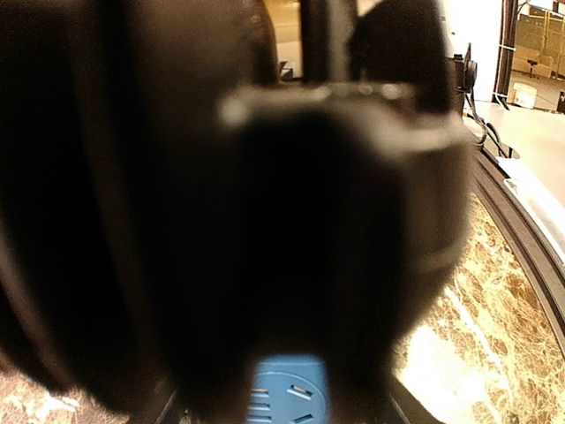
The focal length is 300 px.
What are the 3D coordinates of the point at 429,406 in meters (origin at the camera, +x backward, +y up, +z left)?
(-0.137, -0.114, -0.091)

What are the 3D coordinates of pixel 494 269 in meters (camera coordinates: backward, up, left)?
(-0.210, -0.049, -0.188)

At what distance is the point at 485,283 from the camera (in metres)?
0.20

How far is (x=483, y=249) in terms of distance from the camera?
23.0cm

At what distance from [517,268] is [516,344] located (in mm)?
81

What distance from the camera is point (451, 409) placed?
132mm

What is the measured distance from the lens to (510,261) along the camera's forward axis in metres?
0.21

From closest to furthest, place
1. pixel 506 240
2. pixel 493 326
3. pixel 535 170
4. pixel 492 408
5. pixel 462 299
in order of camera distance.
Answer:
pixel 492 408
pixel 493 326
pixel 462 299
pixel 506 240
pixel 535 170

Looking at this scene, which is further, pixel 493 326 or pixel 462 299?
pixel 462 299

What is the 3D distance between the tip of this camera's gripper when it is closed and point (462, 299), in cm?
17.3

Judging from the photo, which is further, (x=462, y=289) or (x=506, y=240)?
(x=506, y=240)

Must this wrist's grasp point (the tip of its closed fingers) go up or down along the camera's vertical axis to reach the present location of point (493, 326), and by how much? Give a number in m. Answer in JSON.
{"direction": "down", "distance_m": 0.028}

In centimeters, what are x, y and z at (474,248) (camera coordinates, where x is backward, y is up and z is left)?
(-23.2, -3.2, -18.0)

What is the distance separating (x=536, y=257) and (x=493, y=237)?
0.05 m

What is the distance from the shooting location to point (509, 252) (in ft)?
0.73

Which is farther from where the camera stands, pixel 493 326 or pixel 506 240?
pixel 506 240

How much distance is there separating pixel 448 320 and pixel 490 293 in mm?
50

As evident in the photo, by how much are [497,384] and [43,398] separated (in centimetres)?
31.1

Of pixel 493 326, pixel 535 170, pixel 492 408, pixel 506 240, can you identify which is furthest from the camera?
pixel 535 170

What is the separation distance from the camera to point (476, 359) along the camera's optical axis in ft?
0.50

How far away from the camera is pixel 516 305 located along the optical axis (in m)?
0.18

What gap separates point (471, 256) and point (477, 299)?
4.8 centimetres

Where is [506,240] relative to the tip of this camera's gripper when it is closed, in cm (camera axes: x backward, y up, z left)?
(-14.2, 2.7, -22.2)

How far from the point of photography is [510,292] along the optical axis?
0.19 m

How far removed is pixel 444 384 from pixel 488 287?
0.315 ft

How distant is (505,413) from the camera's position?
119 millimetres
